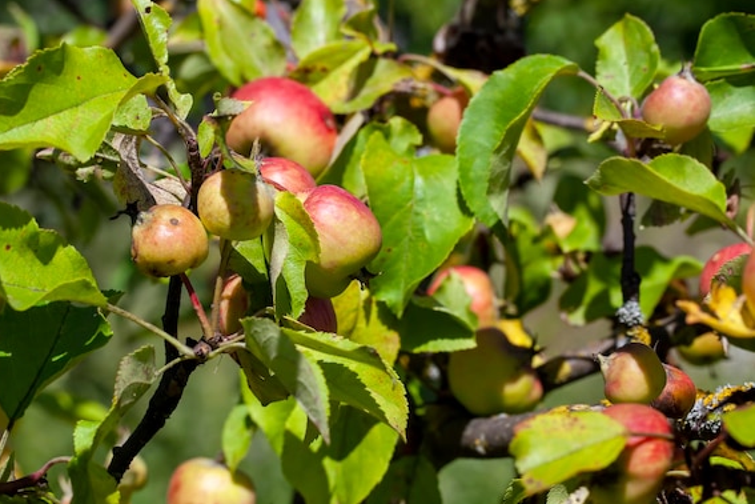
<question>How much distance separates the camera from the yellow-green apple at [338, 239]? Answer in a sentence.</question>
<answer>The yellow-green apple at [338, 239] sits 56.5 cm from the camera.</answer>
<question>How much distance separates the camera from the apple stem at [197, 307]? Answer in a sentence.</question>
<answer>The apple stem at [197, 307] sits 56.4 cm from the camera.</answer>
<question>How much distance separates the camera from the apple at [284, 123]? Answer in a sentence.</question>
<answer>The apple at [284, 123] sits 69.9 cm from the camera.</answer>
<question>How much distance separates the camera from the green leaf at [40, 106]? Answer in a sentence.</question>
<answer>The green leaf at [40, 106] sits 56.0 cm from the camera.</answer>
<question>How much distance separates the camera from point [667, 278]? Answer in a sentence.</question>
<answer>Point [667, 278] sits 78.6 cm from the camera.</answer>
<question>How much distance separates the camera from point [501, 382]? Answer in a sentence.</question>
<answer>Point [501, 382] sits 74.8 cm from the camera.</answer>
